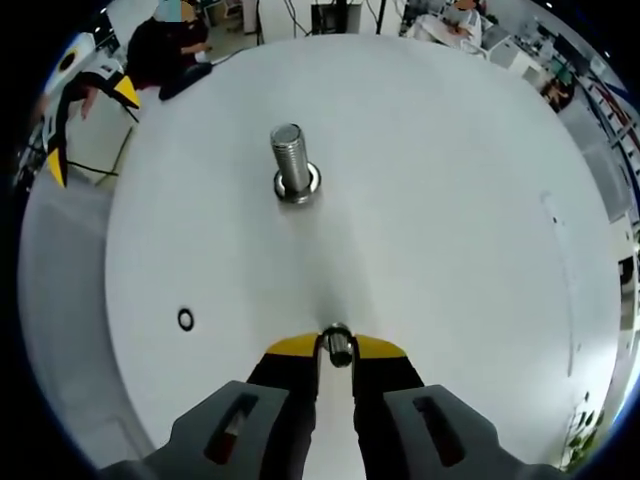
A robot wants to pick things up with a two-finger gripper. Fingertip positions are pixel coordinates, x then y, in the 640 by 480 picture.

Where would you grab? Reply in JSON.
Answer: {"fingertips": [[264, 174], [323, 159]]}

